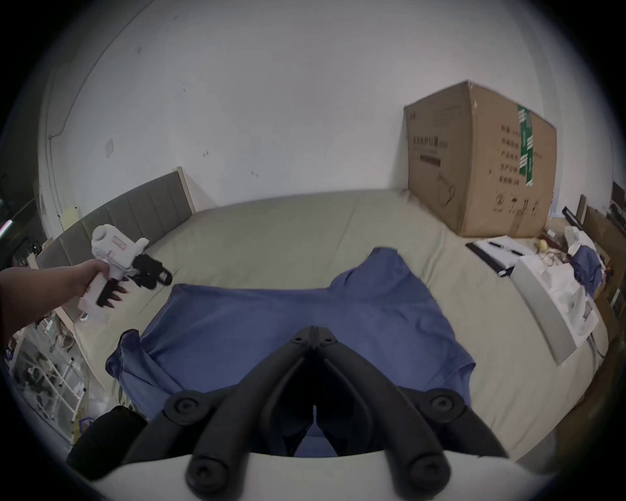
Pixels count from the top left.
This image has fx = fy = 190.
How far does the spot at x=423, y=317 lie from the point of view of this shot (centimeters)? The spot at x=423, y=317 has a depth from the camera of 26.5 cm.
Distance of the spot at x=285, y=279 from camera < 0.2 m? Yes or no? no
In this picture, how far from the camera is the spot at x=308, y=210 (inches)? The spot at x=308, y=210 is at a depth of 31.6 in.
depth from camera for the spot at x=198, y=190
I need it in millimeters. From the viewpoint of this photo, the spot at x=198, y=190 is 1153 mm away.
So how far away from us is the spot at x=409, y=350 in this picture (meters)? From where the picture was taken, the spot at x=409, y=350 is about 0.227 m away.
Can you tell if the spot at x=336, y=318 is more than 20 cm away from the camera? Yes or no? yes
